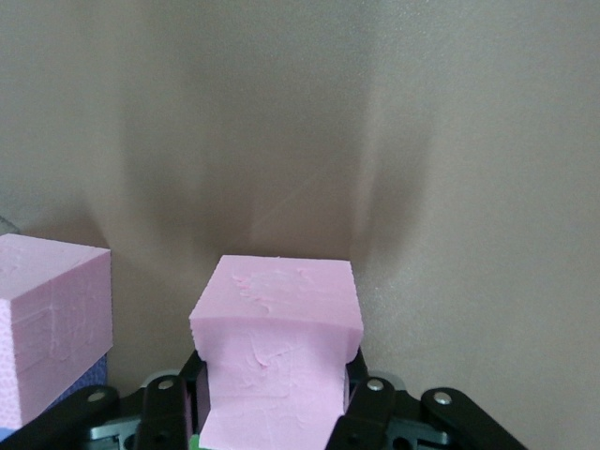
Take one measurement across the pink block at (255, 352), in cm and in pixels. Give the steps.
Actual size ~ 5.7 cm
Edges: (198, 352), (356, 352)
Size in pixels = 356 - 198 = 158 px
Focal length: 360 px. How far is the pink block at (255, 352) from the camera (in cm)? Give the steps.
Distance from the camera = focal length * actual size / size in pixels = 360 * 5.7 / 158 = 13.0 cm
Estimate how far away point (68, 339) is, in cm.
17.0
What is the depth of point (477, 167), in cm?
16.5
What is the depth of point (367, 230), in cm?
17.7
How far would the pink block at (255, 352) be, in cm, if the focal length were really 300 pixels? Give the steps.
Distance from the camera = focal length * actual size / size in pixels = 300 * 5.7 / 158 = 10.8 cm
